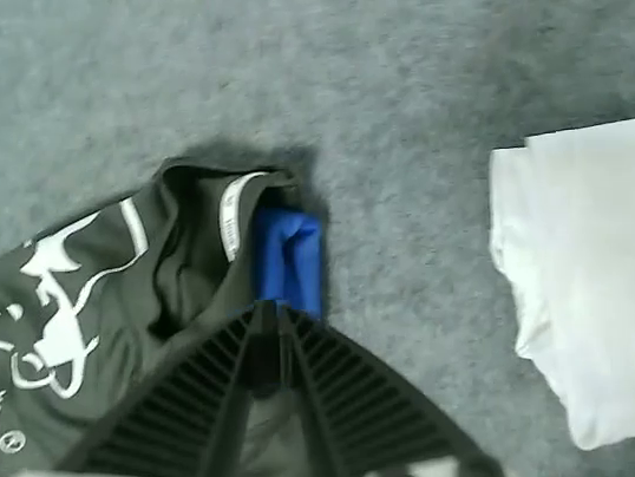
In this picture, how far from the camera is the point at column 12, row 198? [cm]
It's 33.5 cm away.
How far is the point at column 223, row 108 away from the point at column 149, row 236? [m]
Roughly 0.087 m.
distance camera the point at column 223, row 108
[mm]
The point at column 223, row 108 sits about 308 mm away.
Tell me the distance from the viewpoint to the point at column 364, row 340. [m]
Maybe 0.290 m.
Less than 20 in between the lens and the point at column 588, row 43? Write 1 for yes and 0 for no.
1
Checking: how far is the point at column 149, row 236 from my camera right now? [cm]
27.9 cm from the camera.
